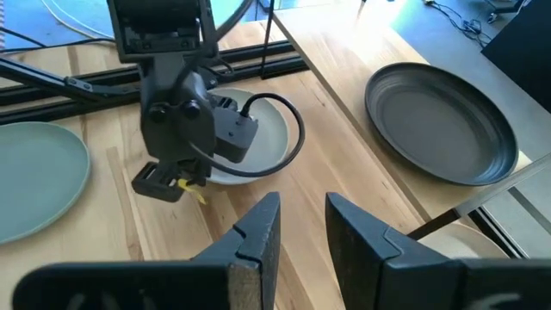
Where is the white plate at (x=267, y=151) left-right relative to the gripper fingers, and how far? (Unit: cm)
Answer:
Left 3.6 cm
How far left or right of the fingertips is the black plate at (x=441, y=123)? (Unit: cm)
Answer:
Right 20.4 cm
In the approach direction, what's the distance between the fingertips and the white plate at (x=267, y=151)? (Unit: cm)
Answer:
Approximately 36.2 cm
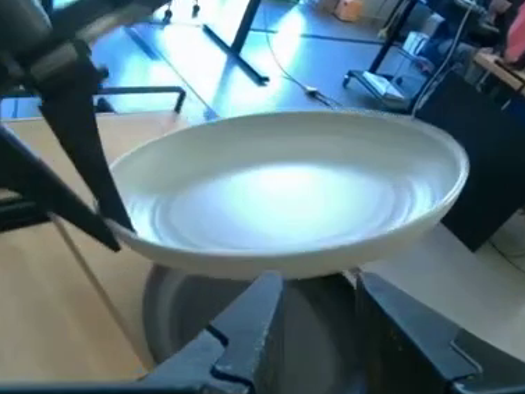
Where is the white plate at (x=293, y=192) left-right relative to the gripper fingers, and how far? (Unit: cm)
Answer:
Left 0.6 cm
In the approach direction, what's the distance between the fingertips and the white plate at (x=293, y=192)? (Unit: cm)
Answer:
Approximately 16.0 cm
